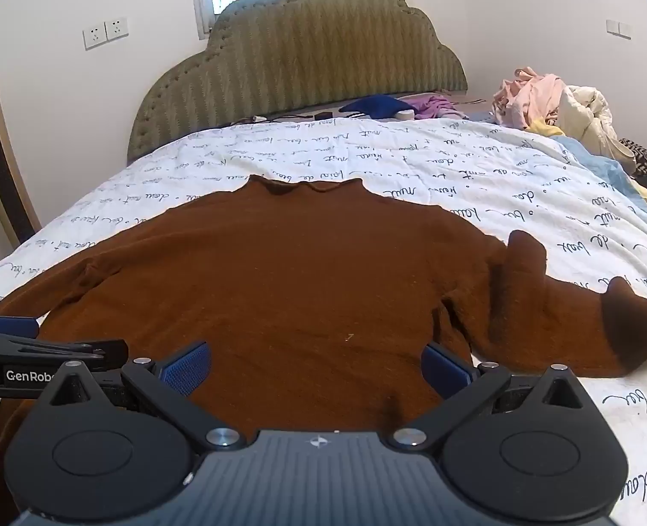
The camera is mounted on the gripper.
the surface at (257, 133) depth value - 27.4 in
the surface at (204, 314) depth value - 9.8 in
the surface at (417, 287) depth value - 10.0 in
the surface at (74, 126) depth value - 31.8 in
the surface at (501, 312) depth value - 8.1 in
